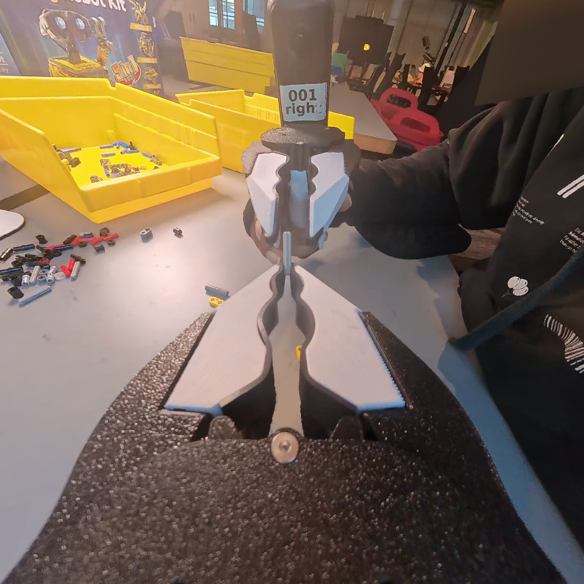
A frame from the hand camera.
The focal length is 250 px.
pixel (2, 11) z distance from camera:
0.344 m
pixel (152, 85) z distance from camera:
0.538 m
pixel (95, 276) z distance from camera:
0.249 m
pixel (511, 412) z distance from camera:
0.192 m
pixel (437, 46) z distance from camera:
4.124 m
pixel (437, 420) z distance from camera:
0.061 m
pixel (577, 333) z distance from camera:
0.156 m
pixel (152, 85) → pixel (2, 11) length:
0.226 m
